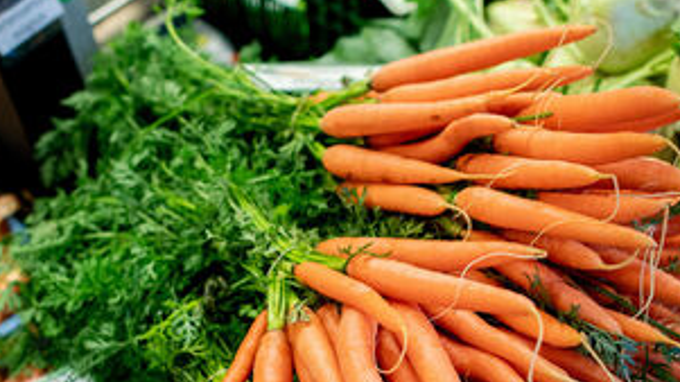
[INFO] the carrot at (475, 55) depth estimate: 0.650 m
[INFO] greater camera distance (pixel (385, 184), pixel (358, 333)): pixel (385, 184)
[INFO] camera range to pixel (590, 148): 0.557 m
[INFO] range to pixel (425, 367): 0.514 m
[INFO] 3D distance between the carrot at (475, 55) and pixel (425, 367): 0.279 m
